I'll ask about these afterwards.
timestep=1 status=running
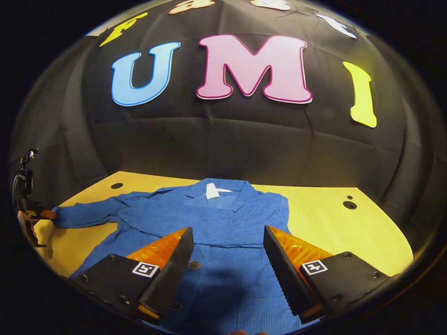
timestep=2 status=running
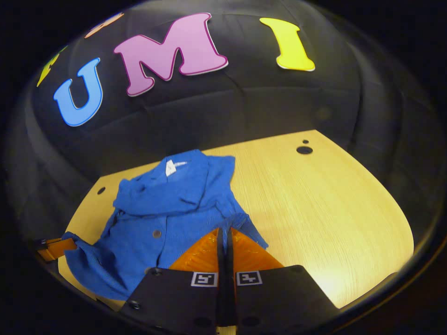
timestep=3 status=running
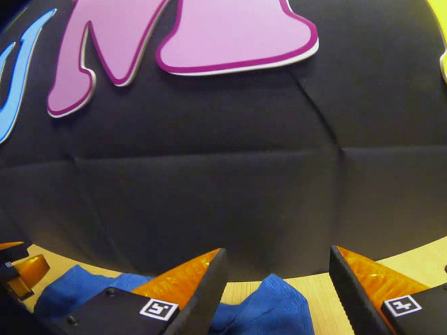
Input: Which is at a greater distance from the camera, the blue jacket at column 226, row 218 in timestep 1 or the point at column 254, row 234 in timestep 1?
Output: Farther: the blue jacket at column 226, row 218 in timestep 1
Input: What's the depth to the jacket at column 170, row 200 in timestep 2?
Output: Its depth is about 325 mm.
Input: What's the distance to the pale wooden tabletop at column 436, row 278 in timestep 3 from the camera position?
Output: Looks like 151 mm.
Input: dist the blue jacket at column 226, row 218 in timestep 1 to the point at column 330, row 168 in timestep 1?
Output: Close to 426 mm.
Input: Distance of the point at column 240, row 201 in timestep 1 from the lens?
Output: Looks like 396 mm.
